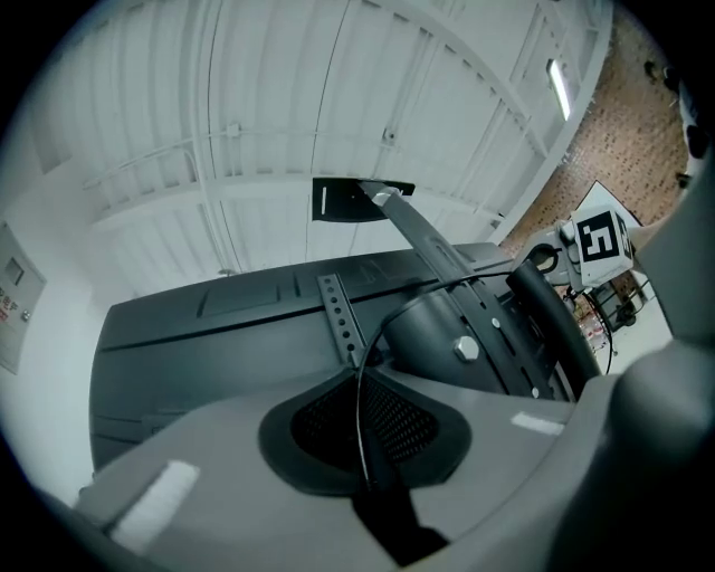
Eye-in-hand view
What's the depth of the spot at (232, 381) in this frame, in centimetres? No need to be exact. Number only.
15

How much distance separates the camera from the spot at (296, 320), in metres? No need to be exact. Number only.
0.22

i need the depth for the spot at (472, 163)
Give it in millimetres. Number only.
1553

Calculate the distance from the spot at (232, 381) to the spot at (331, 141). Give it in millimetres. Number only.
1516

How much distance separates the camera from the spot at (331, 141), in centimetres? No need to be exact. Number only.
104

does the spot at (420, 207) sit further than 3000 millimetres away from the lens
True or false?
false

